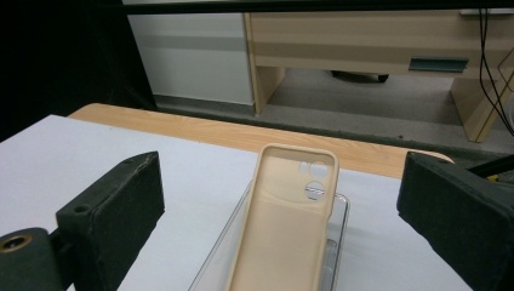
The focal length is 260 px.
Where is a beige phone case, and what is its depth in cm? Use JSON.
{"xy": [279, 258], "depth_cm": 23.9}
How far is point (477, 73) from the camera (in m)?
1.11
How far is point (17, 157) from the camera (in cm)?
48.0
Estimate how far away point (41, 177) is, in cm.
42.8
